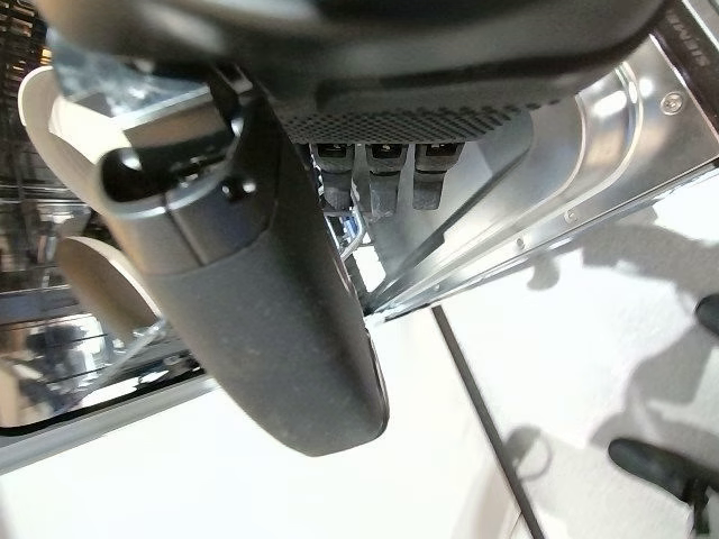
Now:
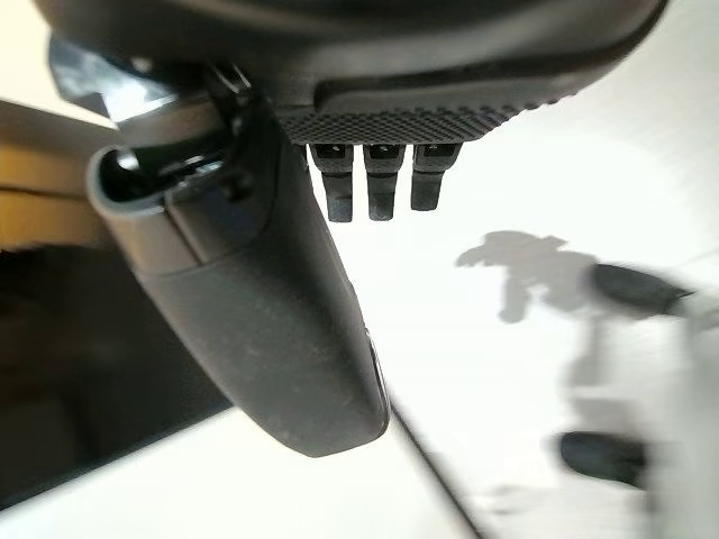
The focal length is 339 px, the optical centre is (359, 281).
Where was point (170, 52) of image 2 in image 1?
on the gripper
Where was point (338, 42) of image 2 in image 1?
on the gripper
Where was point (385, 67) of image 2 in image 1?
on the gripper
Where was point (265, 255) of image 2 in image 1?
on the gripper
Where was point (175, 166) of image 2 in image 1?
on the gripper
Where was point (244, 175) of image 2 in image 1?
on the gripper
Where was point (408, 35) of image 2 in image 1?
on the gripper
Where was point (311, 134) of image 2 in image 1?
on the gripper
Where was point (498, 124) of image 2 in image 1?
on the gripper
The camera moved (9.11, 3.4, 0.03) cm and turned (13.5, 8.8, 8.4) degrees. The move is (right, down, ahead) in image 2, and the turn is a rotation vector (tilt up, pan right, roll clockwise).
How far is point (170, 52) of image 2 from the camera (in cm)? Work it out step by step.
Match in image 1: it moves with the camera, so can't triangulate
Estimated depth ≈ 5.0 cm
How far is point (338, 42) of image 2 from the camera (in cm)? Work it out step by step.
Match in image 1: it moves with the camera, so can't triangulate
Estimated depth ≈ 5.3 cm
